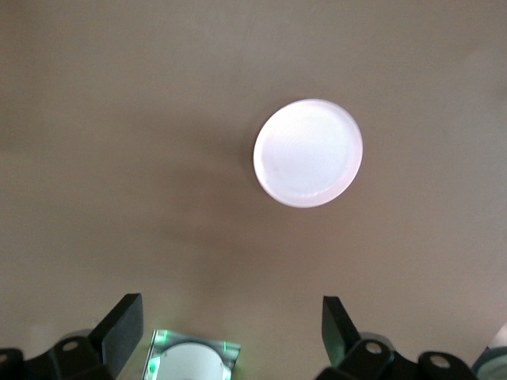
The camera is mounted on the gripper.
If I'm looking through this camera, how far away is the small white round plate at [309, 144]?
roughly 21 in
What move in the plane at right angles to the fingers makes the tool tip face the small white round plate at [309, 144] head-on?
right by 4 in and up by 4 in
